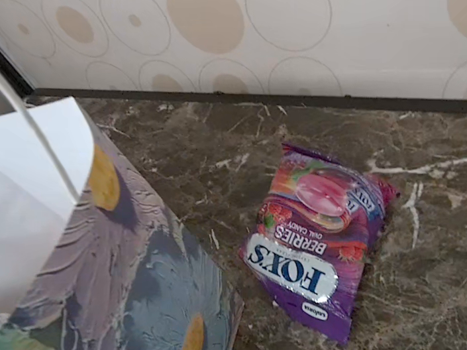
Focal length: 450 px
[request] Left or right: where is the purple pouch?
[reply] right
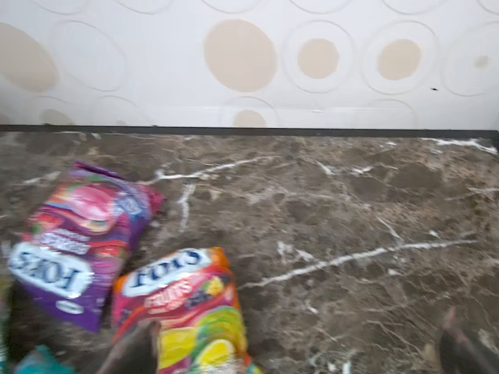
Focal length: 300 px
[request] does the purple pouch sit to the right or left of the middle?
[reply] left
